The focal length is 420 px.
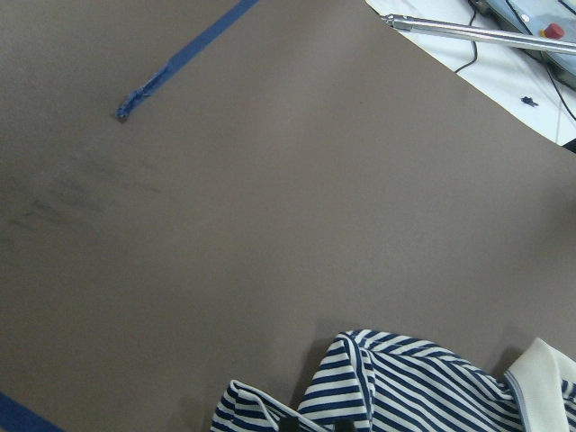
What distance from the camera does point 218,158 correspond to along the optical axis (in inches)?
10.24

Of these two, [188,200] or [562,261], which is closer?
[188,200]

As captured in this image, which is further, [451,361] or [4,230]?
[451,361]

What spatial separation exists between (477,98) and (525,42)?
1.066 feet

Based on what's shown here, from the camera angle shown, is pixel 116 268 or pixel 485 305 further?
pixel 485 305

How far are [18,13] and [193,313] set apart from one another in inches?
8.47

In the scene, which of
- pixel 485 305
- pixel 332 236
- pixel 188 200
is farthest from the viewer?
pixel 485 305

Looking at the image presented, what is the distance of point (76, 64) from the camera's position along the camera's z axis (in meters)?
0.25

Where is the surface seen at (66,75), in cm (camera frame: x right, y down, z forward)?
(-13.2, -8.5, 24.9)

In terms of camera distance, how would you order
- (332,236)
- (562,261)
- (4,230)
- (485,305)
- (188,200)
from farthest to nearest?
(562,261), (485,305), (332,236), (188,200), (4,230)

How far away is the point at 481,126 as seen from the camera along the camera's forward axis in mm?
379

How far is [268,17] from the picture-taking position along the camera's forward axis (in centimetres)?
33.9

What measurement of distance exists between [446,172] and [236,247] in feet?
0.62

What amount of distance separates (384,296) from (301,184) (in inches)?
3.50

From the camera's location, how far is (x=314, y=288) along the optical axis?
0.802 feet

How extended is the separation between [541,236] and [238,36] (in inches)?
11.36

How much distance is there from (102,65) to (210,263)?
0.14 meters

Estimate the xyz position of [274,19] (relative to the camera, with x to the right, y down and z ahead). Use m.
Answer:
(-0.011, -0.162, 0.341)

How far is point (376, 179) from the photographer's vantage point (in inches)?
11.88

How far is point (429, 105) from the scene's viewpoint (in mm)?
364

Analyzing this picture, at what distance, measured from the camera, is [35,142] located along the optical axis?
0.22 metres

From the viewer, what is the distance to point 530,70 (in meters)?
0.69

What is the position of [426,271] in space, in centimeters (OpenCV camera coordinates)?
(9.2, 3.5, 28.1)
